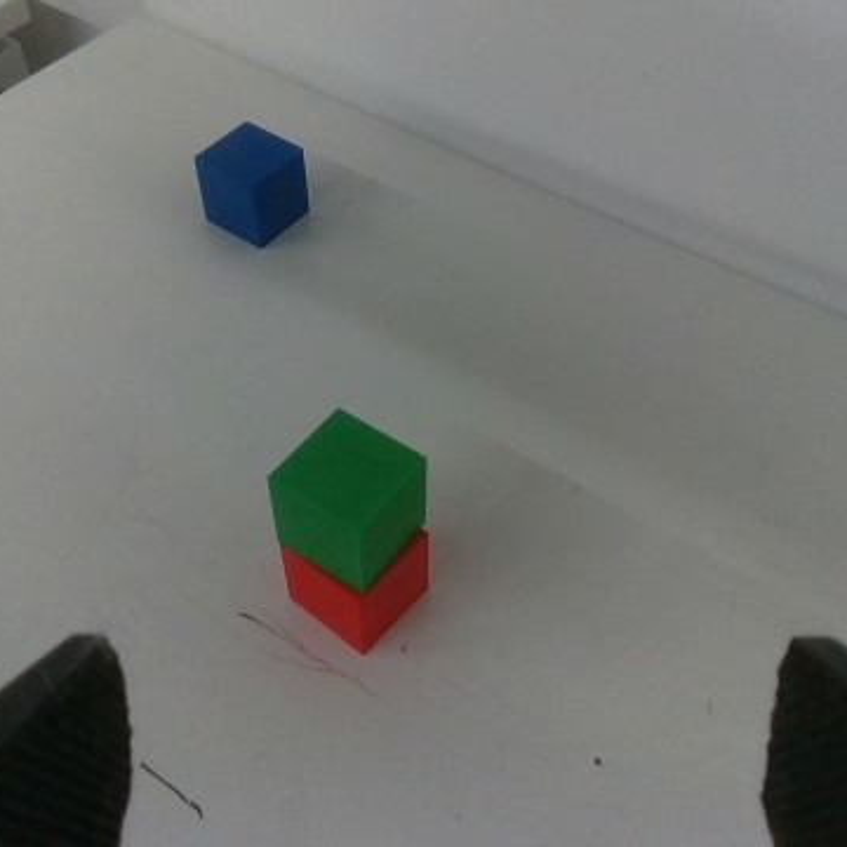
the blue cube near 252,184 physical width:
7.7cm
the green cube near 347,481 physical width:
6.5cm
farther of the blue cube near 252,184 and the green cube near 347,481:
the blue cube
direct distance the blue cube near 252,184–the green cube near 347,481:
28.0cm
